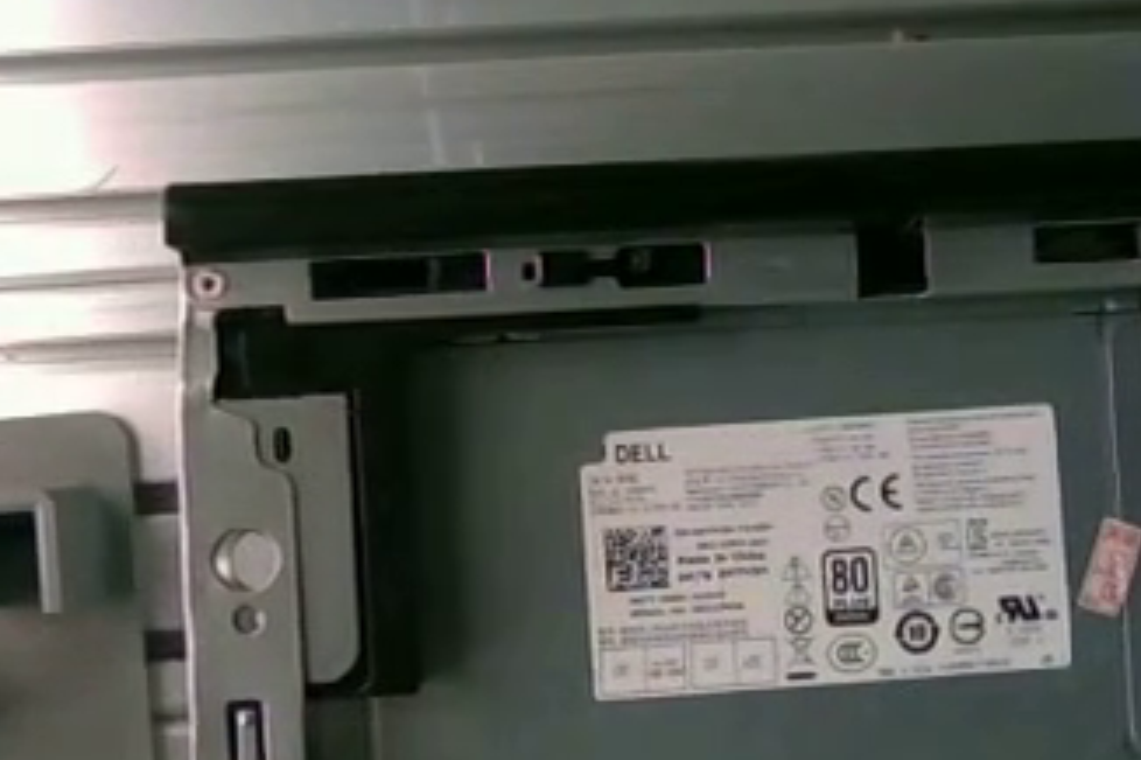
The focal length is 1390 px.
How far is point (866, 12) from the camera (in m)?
0.381
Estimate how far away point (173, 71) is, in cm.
37.8
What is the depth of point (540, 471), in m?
0.221
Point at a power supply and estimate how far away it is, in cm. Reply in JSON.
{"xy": [764, 565], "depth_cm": 22.1}
